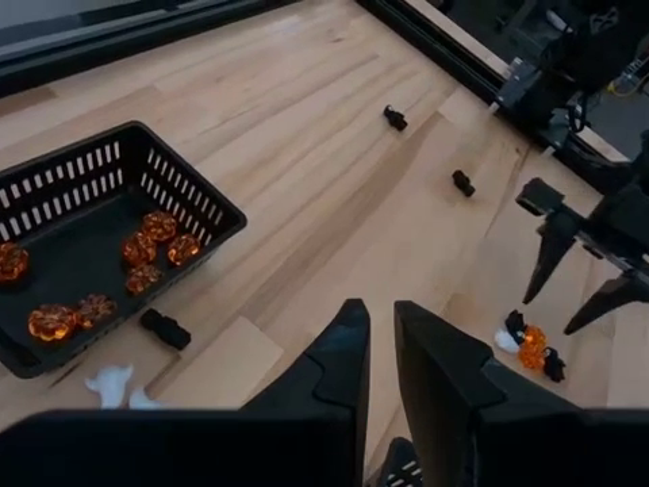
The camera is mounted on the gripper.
Q: How far should the end effector advance along its axis to be level with the orange rounded decoration at 2,264? [inches]
A: 5.7
Q: How far apart sideways are the gripper tips and the orange rounded decoration at 2,264, and in what direction? [inches]
A: 8.7 left
